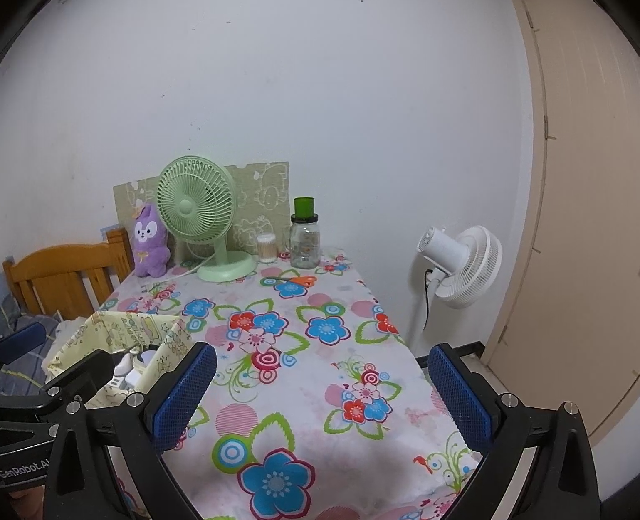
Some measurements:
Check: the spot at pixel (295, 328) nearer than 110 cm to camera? yes
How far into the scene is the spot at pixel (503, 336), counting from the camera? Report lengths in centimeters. roughly 105.1 cm
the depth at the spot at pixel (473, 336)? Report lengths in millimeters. roughly 1173 mm
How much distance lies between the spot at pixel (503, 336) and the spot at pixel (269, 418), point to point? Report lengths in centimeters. roughly 130.2 cm
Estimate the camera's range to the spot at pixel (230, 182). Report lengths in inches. roughly 20.1 in
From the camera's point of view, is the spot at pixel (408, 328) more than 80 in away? no
